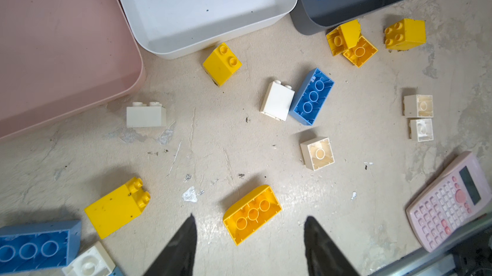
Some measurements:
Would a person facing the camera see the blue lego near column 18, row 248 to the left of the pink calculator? no
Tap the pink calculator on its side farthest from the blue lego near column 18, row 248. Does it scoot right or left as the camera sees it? left
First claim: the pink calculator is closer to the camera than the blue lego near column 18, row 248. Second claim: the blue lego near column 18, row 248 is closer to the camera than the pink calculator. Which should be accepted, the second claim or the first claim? the second claim
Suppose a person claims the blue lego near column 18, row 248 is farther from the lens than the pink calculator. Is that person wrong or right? wrong
